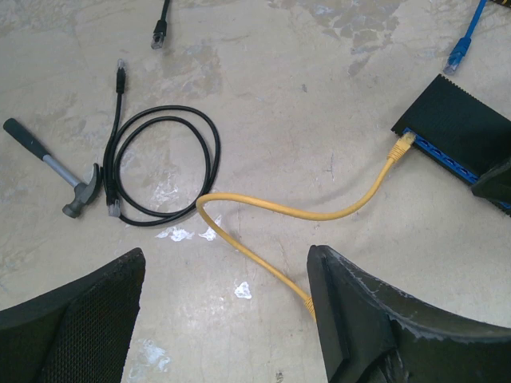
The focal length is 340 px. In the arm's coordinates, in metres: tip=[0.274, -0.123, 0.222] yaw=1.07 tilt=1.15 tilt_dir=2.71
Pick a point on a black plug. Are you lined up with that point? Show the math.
Black plug: at (161, 25)
Where the gripper would land, going straight down: (273, 278)
Gap right in the image ≈ -0.129 m
Gap up in the image ≈ 0.302 m
Image right, in the arm's axes = (cos(yaw), sin(yaw)) = (cos(1.07), sin(1.07)) = (0.480, 0.877)
Image up, in the arm's axes = (-sin(yaw), cos(yaw)) = (-0.877, 0.480)
Move = gap right × image right + gap up × image up = -0.129 × (0.480, 0.877) + 0.302 × (-0.877, 0.480) = (-0.327, 0.032) m
New position = tip + move = (0.274, -0.123) + (-0.327, 0.032) = (-0.053, -0.091) m
Distance to move = √((-0.327)² + 0.032²) = 0.329 m
Lined up (within 0.02 m)? 0.329 ≥ 0.02, so no
